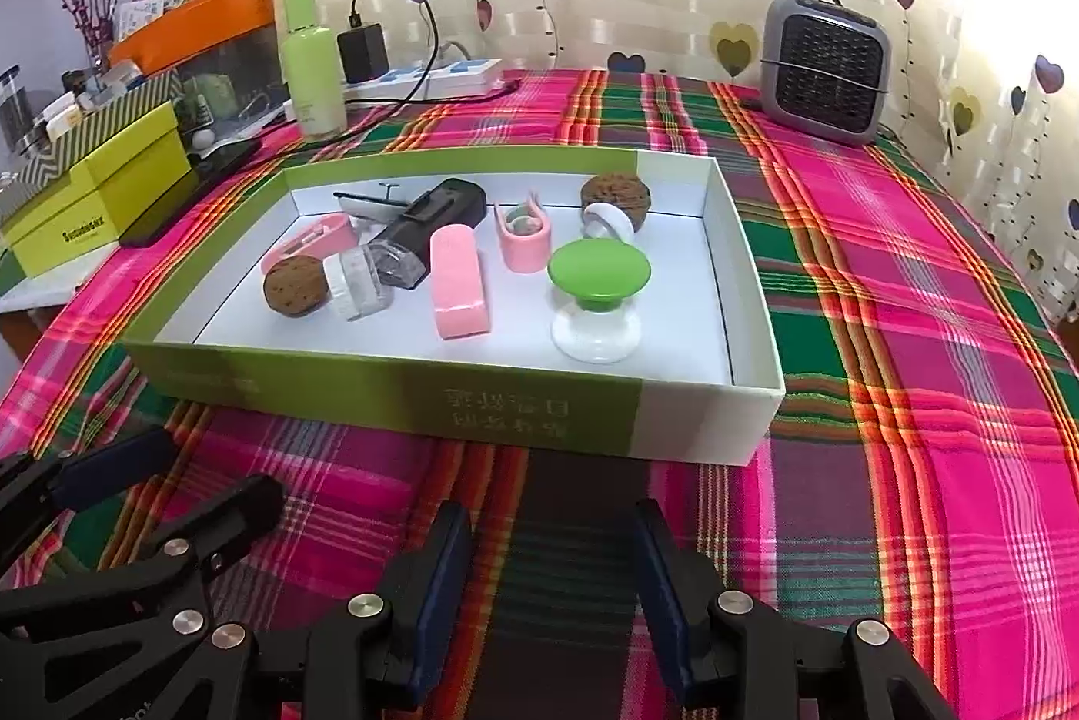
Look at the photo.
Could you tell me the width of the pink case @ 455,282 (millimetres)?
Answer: 18 millimetres.
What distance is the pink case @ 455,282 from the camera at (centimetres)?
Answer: 16.0 centimetres.
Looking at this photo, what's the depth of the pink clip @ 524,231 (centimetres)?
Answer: 20.1 centimetres.
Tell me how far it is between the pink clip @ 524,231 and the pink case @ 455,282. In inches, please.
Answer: 2.3 inches.
